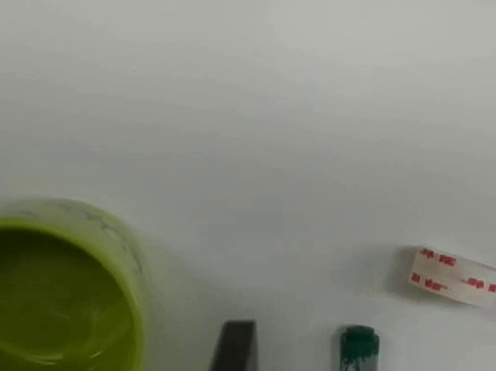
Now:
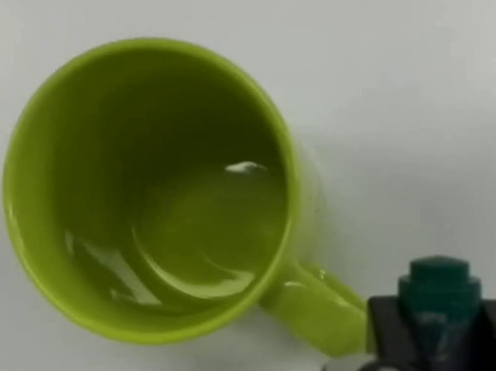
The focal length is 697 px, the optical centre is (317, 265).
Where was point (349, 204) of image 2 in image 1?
[170, 305]
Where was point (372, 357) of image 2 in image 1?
on the gripper
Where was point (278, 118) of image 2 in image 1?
[138, 313]
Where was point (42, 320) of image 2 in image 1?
out of view
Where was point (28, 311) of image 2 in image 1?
out of view
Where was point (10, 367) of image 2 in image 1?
out of view
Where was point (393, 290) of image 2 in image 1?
out of view
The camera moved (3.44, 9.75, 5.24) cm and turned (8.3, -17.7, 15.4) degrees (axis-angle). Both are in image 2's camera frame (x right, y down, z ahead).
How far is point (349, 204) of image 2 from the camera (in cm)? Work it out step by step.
In image 1: (170, 305)
Lens distortion: small
With the camera's turn undone = (170, 305) rotated by (-8.3, 17.7, -15.4) degrees = (414, 415)
Parallax in y = 415 - 204 = 211 px
Pixels from centre = 415 - 265 = 150 px
Depth = (focal length * move down - pixels from centre * move ahead) / parallax = (697 * 9.75 - 150 * 5.24) / 211 = (6795.75 - 786) / 211 = 6009.75 / 211 = 28.5 cm
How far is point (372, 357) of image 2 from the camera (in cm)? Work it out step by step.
In image 1: it moves with the camera, so can't triangulate
Depth by eye ~ 14.5 cm
